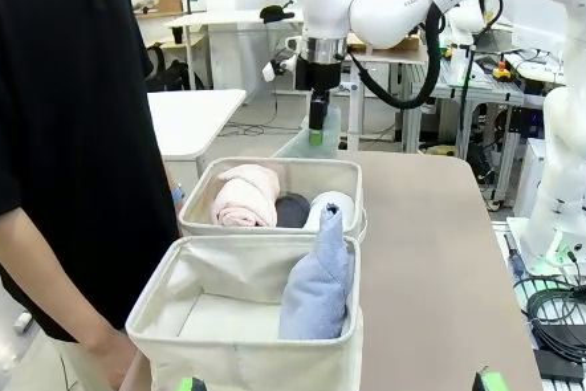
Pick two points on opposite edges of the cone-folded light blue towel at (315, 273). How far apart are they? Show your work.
Real size ≈ 7.3 cm
Endpoints: (293, 270), (347, 278)
Apparent size = sqrt((347 - 293)^2 + (278 - 270)^2) = 55 px
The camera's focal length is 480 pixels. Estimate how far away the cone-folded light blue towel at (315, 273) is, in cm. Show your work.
Distance = focal length * real size / apparent size = 480 * 7.3 / 55 = 63.7 cm
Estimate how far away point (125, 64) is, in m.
0.62
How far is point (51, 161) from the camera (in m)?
0.56
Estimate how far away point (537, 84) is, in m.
2.10
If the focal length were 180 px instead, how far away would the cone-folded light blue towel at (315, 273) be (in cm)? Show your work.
Distance = focal length * real size / apparent size = 180 * 7.3 / 55 = 23.9 cm
